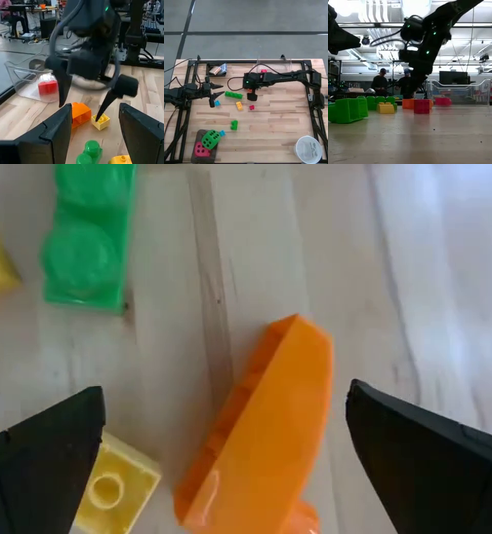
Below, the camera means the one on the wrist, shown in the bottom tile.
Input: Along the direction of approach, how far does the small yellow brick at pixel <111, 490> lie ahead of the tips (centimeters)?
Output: ~1.0 centimeters
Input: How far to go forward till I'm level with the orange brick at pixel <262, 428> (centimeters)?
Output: ~1.9 centimeters
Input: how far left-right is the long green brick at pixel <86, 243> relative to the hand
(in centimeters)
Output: Left: 5.4 centimeters
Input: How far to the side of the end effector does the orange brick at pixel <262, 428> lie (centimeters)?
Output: Right: 1.5 centimeters
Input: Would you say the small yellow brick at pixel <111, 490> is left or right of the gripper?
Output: Left
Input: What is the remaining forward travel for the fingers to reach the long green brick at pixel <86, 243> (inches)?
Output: ~1.5 inches
